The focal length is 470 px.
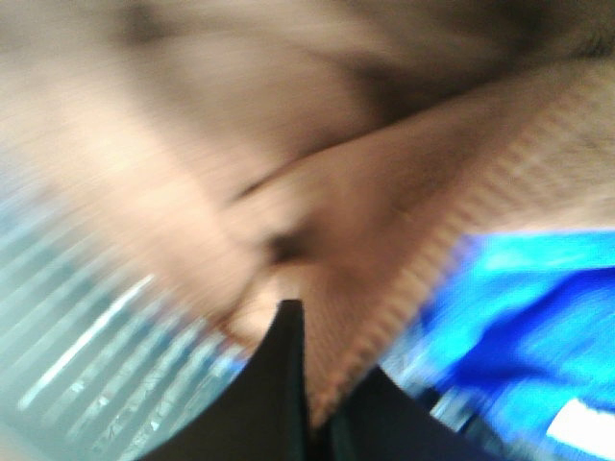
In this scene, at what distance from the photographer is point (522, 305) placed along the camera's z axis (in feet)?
0.608

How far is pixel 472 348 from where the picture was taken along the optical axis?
205mm

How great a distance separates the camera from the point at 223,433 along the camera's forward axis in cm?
6.4

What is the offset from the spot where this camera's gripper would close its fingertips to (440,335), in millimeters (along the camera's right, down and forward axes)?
(59, 24, 88)

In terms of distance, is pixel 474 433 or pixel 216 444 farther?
pixel 474 433

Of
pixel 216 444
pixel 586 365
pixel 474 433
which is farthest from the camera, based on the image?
pixel 474 433

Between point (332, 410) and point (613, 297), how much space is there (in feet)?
0.453

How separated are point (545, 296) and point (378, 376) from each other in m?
0.124

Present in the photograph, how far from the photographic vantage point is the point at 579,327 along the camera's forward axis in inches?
6.81

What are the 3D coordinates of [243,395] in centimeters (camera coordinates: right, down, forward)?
(-1.0, 2.9, 7.6)

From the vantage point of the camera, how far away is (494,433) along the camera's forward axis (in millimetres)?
220

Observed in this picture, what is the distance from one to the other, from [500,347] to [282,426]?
0.508ft

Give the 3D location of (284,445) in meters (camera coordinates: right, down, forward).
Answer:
(-0.003, 0.030, 0.061)

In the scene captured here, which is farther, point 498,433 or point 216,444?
point 498,433

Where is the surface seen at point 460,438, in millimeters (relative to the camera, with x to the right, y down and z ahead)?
(21, 31, 64)

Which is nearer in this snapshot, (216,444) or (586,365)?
(216,444)

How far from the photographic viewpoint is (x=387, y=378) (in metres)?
0.082

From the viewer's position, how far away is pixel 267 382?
0.079m

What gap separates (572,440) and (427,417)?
0.168 m

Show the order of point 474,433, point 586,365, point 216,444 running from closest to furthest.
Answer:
1. point 216,444
2. point 586,365
3. point 474,433

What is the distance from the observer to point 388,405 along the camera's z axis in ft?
0.238

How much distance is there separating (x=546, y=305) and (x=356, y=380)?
129 millimetres

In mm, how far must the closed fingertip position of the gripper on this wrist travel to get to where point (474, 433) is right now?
150

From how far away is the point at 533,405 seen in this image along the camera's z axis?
0.196 m

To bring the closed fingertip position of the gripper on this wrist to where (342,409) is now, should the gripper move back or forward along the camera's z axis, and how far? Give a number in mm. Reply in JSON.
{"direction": "back", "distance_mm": 49}
